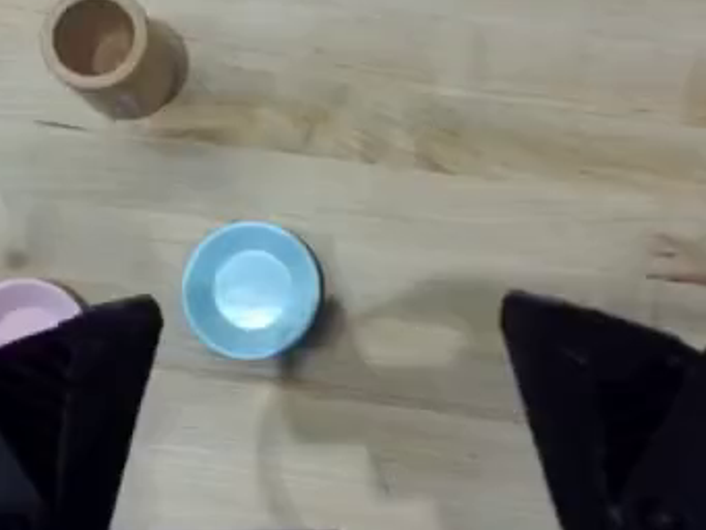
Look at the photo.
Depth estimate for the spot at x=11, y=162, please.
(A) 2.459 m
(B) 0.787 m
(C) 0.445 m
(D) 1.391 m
C
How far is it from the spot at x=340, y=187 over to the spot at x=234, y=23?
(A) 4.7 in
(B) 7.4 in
A
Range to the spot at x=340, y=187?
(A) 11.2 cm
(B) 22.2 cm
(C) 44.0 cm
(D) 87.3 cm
C
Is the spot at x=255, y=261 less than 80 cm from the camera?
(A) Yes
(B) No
A
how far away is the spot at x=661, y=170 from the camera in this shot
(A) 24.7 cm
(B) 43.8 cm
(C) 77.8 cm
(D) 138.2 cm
B
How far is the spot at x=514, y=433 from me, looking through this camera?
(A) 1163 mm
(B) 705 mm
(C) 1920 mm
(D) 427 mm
D
